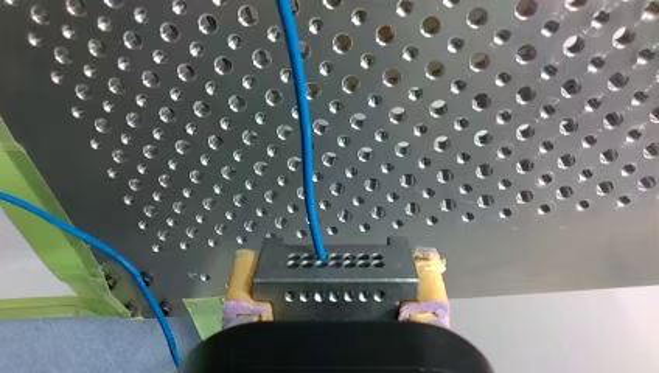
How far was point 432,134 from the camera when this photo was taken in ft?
0.790

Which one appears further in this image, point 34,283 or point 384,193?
point 34,283

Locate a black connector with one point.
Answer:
(334, 269)

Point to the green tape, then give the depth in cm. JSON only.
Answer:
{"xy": [53, 240], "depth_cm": 31.7}

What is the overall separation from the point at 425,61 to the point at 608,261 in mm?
164

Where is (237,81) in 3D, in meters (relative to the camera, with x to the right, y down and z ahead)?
(-0.047, -0.059, 0.235)

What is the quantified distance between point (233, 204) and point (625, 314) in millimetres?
255

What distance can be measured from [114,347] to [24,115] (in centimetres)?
21.0

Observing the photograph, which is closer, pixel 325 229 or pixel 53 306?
pixel 325 229

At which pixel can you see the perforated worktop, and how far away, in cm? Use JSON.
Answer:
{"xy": [504, 117], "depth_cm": 23.2}

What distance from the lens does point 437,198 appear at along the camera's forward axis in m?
0.263

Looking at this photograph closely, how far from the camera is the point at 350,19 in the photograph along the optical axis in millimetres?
211

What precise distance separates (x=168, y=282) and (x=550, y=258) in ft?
0.820

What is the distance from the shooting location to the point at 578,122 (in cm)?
22.8

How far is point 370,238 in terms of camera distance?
0.938ft

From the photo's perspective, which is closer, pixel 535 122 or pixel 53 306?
pixel 535 122

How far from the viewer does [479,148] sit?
0.795ft

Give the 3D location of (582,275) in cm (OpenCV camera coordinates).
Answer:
(15.0, 4.6, 28.2)

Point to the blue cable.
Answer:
(303,123)

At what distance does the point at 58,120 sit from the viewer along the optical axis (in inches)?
10.29

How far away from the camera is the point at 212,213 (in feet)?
0.945
